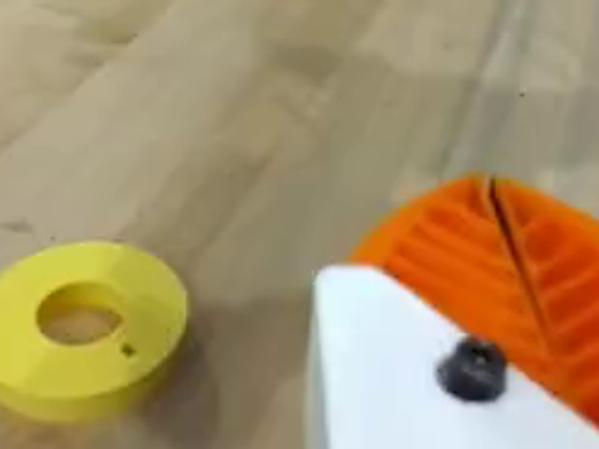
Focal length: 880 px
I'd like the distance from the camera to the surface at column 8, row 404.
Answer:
35cm
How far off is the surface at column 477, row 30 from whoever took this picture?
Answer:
61cm
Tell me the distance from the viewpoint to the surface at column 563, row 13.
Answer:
64cm
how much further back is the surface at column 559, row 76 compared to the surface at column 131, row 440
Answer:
23cm
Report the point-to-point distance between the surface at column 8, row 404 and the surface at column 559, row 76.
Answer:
39cm
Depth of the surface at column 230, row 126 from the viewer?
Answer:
51cm
